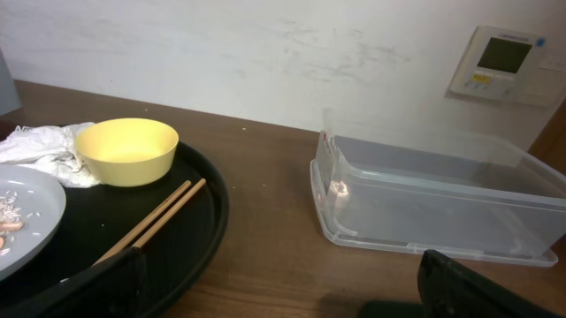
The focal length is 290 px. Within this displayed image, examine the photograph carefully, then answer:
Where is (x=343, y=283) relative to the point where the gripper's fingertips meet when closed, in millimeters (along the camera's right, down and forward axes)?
(66, 95, 201)

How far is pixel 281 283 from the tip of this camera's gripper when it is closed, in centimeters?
20.8

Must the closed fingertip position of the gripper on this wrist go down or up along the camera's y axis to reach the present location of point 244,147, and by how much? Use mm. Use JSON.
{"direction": "up", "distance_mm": 54}

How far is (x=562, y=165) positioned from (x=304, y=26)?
59.3 cm

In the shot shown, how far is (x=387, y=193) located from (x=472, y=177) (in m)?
0.31

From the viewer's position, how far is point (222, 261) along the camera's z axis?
29.4 cm

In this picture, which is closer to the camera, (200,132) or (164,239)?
(164,239)

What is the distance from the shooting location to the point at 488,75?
560 mm

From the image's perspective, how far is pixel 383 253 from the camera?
0.34 m

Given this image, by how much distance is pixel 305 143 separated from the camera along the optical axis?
0.57m

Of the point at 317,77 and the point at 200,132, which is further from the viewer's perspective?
the point at 317,77

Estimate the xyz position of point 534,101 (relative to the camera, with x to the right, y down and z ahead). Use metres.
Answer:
(0.523, -0.117, 0.585)

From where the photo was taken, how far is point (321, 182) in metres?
0.39

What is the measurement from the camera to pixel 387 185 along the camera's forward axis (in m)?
0.29

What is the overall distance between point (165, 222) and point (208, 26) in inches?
15.17

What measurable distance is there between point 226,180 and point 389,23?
1.339ft

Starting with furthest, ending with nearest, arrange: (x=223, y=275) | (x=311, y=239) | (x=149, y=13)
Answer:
(x=149, y=13) > (x=311, y=239) > (x=223, y=275)

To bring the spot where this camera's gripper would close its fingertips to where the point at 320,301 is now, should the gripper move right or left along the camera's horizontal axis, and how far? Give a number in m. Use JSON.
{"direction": "right", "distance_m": 0.039}

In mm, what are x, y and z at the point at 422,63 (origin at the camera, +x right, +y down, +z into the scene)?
(276, -185, 555)

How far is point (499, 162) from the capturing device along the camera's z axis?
0.47 meters

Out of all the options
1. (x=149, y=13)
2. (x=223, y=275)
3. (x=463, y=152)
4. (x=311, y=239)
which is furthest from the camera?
(x=149, y=13)

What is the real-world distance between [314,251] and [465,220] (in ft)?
0.58

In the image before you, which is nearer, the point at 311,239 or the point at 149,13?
the point at 311,239

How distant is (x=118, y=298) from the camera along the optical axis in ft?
0.27

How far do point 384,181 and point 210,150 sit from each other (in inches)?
11.73

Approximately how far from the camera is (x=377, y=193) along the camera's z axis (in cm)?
30.3

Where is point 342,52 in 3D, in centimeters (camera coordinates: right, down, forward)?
(12.0, -20.3, 55.0)
